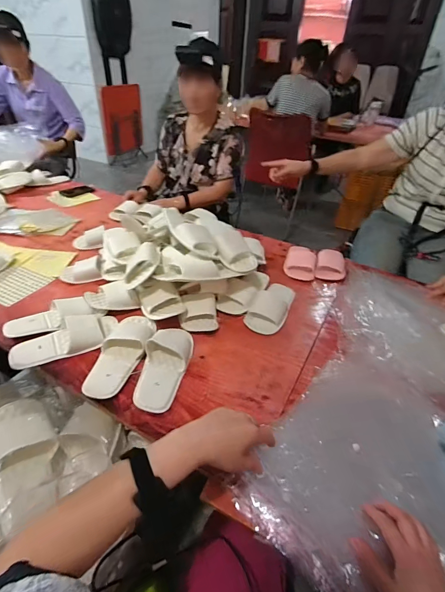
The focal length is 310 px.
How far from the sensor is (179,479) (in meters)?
0.375

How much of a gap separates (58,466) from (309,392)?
511mm

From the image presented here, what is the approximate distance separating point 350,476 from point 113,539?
1.296 feet

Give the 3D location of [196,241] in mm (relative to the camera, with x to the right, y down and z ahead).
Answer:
(-70, -147, 837)

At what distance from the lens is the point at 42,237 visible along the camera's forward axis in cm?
120.3

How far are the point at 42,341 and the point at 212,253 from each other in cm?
47.1

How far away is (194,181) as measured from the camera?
5.294 feet

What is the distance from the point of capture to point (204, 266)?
2.587 ft

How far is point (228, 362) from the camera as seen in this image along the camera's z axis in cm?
74.4

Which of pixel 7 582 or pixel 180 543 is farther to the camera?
pixel 180 543

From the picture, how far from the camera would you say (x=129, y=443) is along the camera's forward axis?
2.133 ft

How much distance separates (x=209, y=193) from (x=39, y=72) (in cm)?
145.0

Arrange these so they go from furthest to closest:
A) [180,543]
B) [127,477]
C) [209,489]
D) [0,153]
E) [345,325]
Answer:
1. [0,153]
2. [345,325]
3. [180,543]
4. [209,489]
5. [127,477]

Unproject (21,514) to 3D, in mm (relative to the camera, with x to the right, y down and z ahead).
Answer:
(-320, 347, 499)

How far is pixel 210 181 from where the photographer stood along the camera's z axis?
159.3cm

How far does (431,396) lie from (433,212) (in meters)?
1.023

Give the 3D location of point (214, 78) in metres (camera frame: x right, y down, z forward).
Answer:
(-0.036, -0.947, 1.370)

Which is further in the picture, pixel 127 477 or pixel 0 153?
pixel 0 153

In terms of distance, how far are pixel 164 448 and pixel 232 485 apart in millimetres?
203

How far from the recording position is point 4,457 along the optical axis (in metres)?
0.516

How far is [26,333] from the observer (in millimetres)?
758

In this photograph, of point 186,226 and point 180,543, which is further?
point 186,226

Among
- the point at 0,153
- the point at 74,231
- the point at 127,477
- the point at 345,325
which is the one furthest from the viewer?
the point at 0,153
